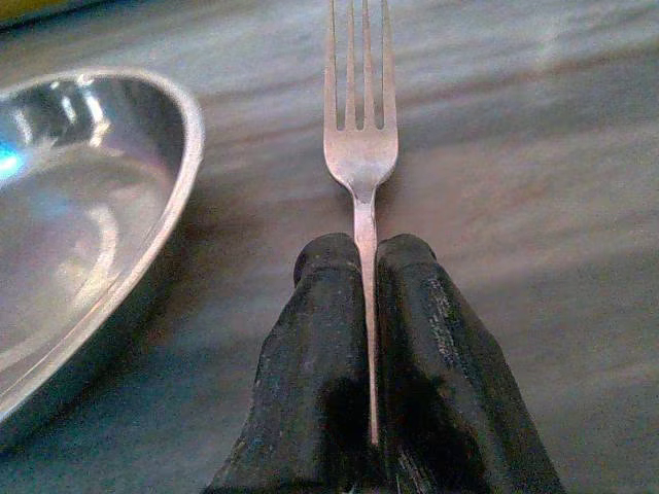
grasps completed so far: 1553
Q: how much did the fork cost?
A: can't tell from the photo
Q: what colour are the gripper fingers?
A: The gripper fingers are black.
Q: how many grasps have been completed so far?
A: 1553 grasps have been completed so far.
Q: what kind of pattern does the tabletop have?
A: streaky, wood-grain-like bands
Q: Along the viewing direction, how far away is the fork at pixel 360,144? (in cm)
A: about 13.3 cm
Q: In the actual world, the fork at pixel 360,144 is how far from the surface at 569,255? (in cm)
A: about 6.8 cm
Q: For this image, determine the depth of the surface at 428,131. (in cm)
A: about 13.3 cm
